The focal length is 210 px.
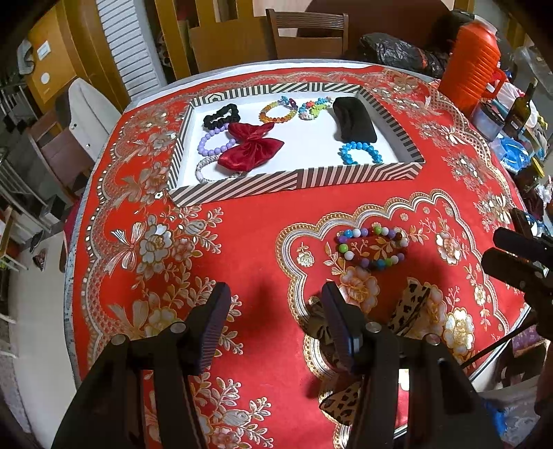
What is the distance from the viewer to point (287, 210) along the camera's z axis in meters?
0.237

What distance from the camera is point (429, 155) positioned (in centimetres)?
28.4

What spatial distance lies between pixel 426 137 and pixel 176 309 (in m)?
0.489

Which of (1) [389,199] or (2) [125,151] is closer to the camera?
(1) [389,199]

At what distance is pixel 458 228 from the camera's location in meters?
0.219

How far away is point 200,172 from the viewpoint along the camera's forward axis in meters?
0.261

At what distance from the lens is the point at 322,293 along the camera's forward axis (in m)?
0.114

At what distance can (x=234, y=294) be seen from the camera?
0.641ft

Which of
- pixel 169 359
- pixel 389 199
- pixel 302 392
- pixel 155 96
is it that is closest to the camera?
pixel 169 359

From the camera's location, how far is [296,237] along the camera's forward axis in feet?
0.724

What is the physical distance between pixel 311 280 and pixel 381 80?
58.7cm

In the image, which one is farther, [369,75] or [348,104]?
[369,75]

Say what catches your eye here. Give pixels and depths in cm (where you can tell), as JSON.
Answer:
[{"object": "black band", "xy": [352, 119]}, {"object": "wooden chair", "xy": [307, 31]}, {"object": "red bow", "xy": [250, 148], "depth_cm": 25.5}, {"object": "leopard-print bow", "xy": [411, 304], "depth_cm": 15.6}, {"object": "wine bottle", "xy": [521, 107]}, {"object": "multicoloured bead bracelet", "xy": [372, 249]}]

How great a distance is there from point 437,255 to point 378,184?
12.0 centimetres

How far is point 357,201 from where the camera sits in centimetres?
24.0

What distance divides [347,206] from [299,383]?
0.642ft

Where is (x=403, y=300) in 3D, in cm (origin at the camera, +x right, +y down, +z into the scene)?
(11.7, 6.4, 16.4)

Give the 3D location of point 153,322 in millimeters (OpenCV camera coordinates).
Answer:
(-129, 94, 181)
